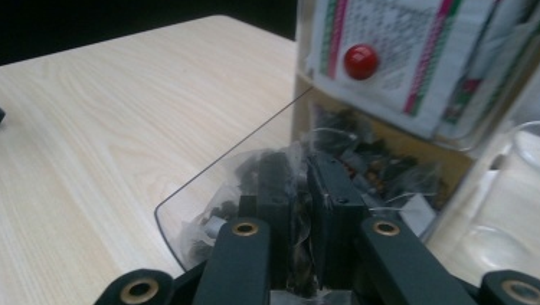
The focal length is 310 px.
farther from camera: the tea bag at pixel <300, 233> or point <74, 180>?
point <74, 180>

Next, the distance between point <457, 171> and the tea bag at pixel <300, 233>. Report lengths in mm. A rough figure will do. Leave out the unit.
135

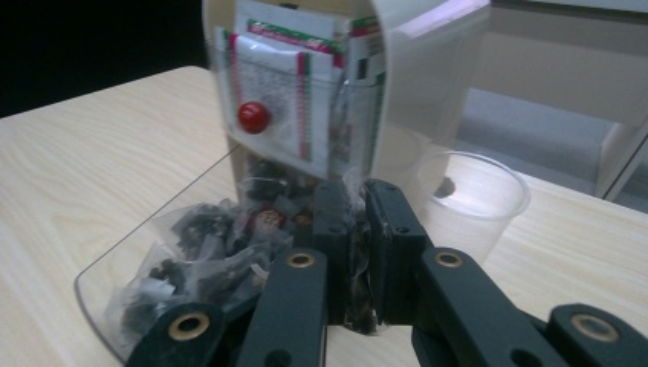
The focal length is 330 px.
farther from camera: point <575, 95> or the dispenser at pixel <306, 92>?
point <575, 95>

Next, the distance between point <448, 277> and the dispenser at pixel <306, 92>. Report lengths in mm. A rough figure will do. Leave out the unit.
118

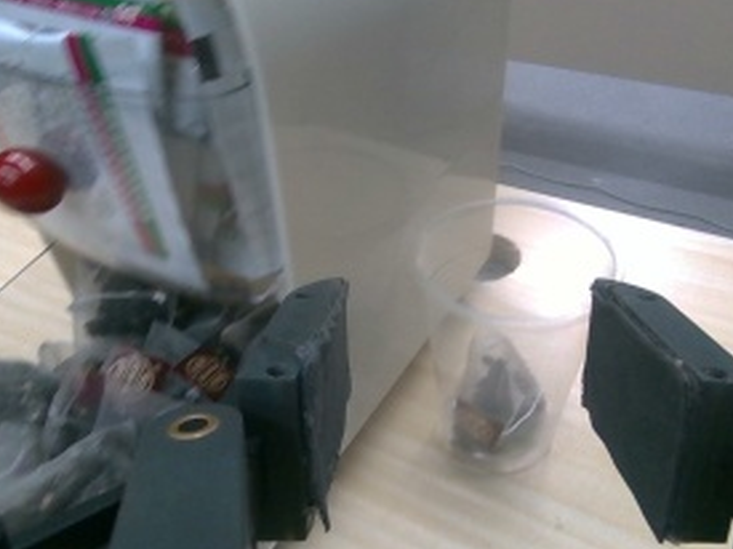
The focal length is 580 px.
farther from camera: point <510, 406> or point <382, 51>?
point <510, 406>

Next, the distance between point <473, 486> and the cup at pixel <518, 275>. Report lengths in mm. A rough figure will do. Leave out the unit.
86

